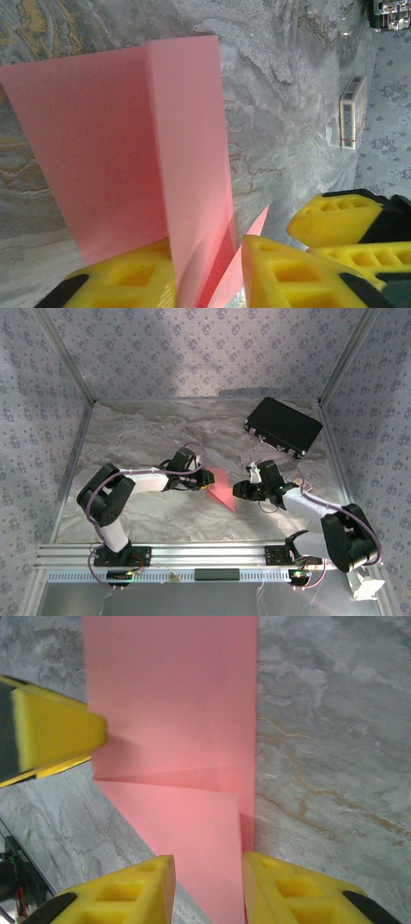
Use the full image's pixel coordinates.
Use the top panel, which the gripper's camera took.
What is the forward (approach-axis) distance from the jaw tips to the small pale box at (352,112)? 256 mm
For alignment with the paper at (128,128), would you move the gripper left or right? left
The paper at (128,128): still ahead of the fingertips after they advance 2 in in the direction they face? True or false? false
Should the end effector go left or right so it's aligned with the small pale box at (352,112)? right
